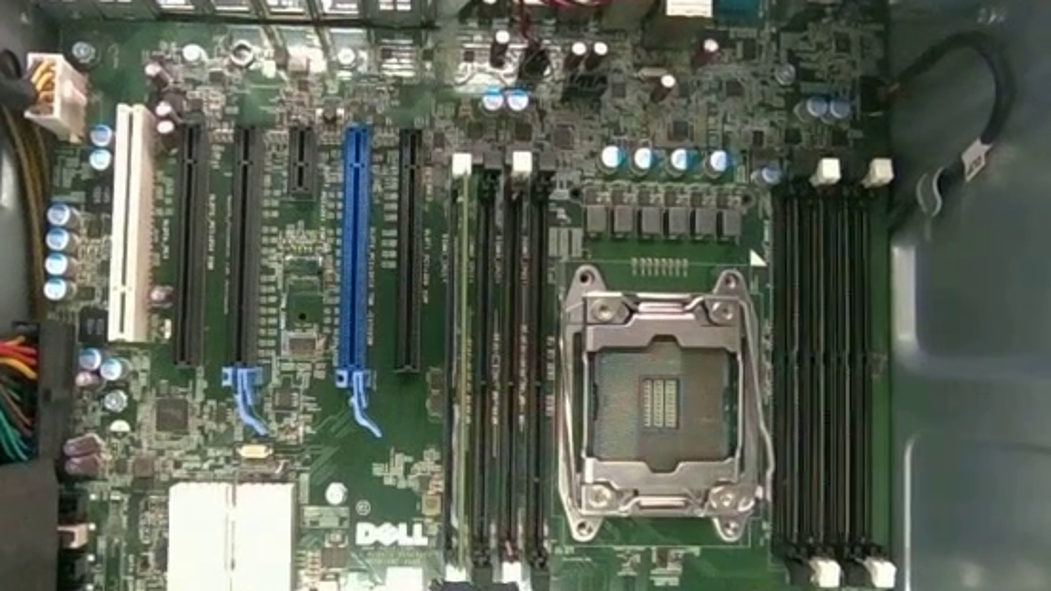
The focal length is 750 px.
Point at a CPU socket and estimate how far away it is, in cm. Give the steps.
Pixel: (660, 400)
Endpoints: (664, 293), (664, 515)
Apparent size = 515 - 293 = 222 px
Real size ≈ 8.3 cm
Depth = focal length × real size / apparent size = 750 × 8.3 / 222 = 28.0 cm
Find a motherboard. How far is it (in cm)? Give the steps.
Pixel: (500, 299)
Endpoints: (77, 384), (886, 365)
Apparent size = √((886 - 77)² + (384 - 365)²) = 809 px
Real size ≈ 30.4 cm
Depth = focal length × real size / apparent size = 750 × 30.4 / 809 = 28.2 cm
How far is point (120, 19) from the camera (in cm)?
28.4
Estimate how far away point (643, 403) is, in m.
0.281
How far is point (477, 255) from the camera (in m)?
0.283
